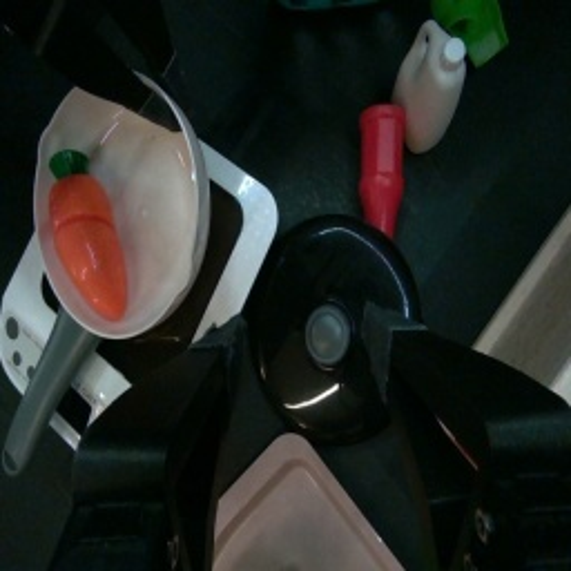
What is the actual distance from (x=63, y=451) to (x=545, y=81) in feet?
1.36

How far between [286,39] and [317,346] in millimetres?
194

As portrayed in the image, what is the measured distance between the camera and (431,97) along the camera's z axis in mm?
212

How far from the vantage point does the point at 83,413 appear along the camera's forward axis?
0.24m

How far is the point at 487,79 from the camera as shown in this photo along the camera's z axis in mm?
257

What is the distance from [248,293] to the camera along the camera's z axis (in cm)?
22.7

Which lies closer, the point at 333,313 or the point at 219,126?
the point at 333,313

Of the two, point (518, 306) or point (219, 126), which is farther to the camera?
point (219, 126)

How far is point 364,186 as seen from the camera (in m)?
0.24

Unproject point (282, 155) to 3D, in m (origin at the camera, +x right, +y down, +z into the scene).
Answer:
(-0.002, -0.077, 0.273)

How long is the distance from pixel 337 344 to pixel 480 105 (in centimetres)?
17.4

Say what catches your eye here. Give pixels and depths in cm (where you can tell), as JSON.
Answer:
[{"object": "red bottle", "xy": [384, 163], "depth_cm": 23.1}, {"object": "pan", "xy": [146, 248]}, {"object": "round black lid", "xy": [331, 337], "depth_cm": 21.3}, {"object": "white bottle", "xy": [436, 92], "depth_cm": 20.9}]

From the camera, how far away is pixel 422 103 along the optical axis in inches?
8.67

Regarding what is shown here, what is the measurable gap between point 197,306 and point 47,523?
0.18 m

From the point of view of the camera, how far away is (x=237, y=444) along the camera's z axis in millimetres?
249

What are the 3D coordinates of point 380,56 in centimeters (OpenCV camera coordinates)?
(7.4, -13.4, 27.1)

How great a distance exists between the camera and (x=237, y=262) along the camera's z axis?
23.0 centimetres
